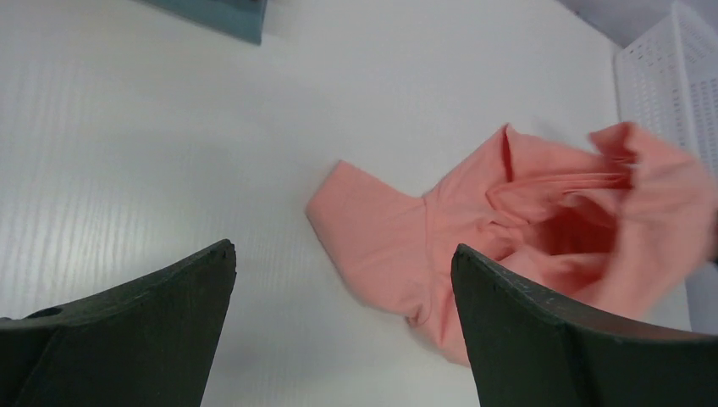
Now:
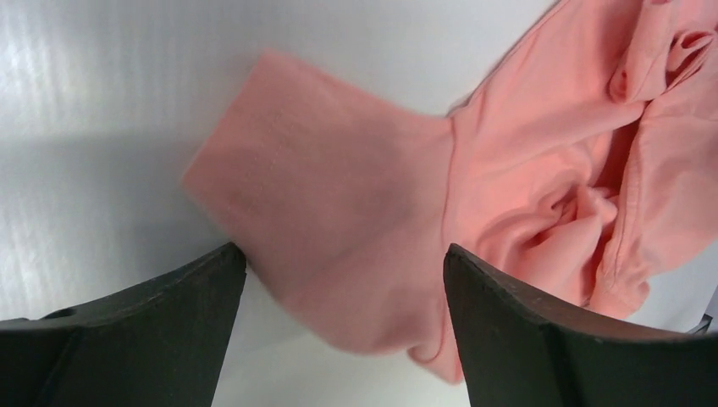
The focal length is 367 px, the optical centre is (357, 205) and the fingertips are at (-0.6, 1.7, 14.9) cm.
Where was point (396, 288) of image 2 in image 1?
[402, 278]
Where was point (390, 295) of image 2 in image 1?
[401, 278]
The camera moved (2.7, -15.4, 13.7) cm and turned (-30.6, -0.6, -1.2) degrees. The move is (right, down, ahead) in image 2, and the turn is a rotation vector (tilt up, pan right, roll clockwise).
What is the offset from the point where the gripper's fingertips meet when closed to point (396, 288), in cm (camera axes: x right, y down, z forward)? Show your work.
Same point in image 1: (402, 278)
Lens distortion: small
Corrected for the turn = (402, 278) rotated by (30.6, 0.6, 1.2) degrees = (408, 77)
Disparity in y = 77 − 288 = -211 px
Pixels from centre = 77 − 205 = -128 px
Depth = (focal length × move down − pixels from centre × move ahead) / disparity = (367 × (-15.4) − (-128) × 13.7) / (-211) = (-5651.8 − (-1753.6)) / (-211) = -3898.2 / (-211) = 18.5 cm
Right of the camera = (x − centre x) × depth / focal length = (396 − 357) × 18.5 / 367 = 2.0 cm
Down from the camera = (y − centre y) × depth / focal length = (288 − 205) × 18.5 / 367 = 4.2 cm
Offset = (right, down, depth) − fingertips = (2.0, 4.2, 18.5) − (-0.6, 1.7, 14.9) = (2.6, 2.5, 3.6) cm
Between the fingers? no
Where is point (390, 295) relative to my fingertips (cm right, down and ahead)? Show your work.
Same point in image 1: (401, 278)
Lens distortion: small
Corrected for the turn = (401, 278) rotated by (30.6, 0.6, 1.2) degrees = (407, 77)
Disparity in y = 77 − 295 = -218 px
Pixels from centre = 77 − 205 = -128 px
Depth = (focal length × move down − pixels from centre × move ahead) / disparity = (367 × (-15.4) − (-128) × 13.7) / (-218) = (-5651.8 − (-1753.6)) / (-218) = -3898.2 / (-218) = 17.9 cm
Right of the camera = (x − centre x) × depth / focal length = (390 − 357) × 17.9 / 367 = 1.6 cm
Down from the camera = (y − centre y) × depth / focal length = (295 − 205) × 17.9 / 367 = 4.4 cm
Offset = (right, down, depth) − fingertips = (1.6, 4.4, 17.9) − (-0.6, 1.7, 14.9) = (2.2, 2.7, 3.0) cm
Between the fingers? no
